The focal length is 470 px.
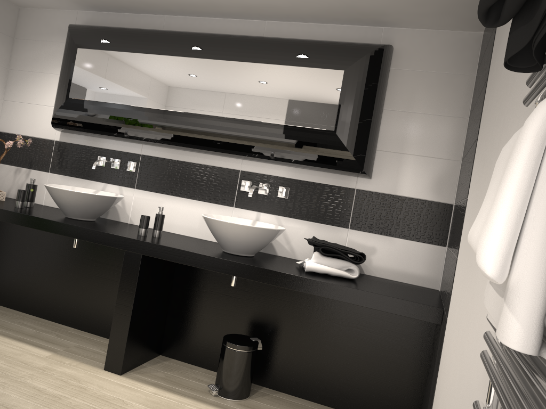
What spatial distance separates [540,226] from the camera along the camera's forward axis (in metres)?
0.49

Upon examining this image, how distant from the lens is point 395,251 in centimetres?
311

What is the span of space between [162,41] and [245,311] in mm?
2029

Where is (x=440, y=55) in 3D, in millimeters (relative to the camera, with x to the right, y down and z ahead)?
(1099, -878, 3108)

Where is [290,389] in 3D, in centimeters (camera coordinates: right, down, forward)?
(11, 131, 308)

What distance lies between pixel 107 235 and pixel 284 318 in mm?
1265

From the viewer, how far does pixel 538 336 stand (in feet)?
1.60

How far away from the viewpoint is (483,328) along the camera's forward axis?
1.14 m

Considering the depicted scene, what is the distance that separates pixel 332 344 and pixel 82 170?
243cm

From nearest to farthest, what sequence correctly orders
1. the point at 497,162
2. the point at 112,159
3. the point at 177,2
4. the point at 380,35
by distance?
the point at 497,162
the point at 380,35
the point at 177,2
the point at 112,159

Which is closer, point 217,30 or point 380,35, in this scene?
point 380,35

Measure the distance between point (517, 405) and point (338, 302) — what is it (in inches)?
97.4

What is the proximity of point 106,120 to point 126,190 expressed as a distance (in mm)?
575

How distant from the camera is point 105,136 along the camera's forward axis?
3739mm

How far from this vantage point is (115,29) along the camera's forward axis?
12.0 feet

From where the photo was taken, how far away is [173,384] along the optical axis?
2929 millimetres

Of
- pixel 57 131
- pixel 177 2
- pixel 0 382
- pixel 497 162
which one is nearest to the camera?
pixel 497 162

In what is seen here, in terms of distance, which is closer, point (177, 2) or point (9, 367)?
point (9, 367)

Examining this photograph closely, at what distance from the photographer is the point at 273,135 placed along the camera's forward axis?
3157 millimetres

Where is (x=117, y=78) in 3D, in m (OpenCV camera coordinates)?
(-1.17, -0.83, 3.54)

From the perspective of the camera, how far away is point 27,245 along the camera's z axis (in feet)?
12.4

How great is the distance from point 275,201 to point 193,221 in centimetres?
66

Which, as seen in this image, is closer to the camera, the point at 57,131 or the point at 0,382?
the point at 0,382
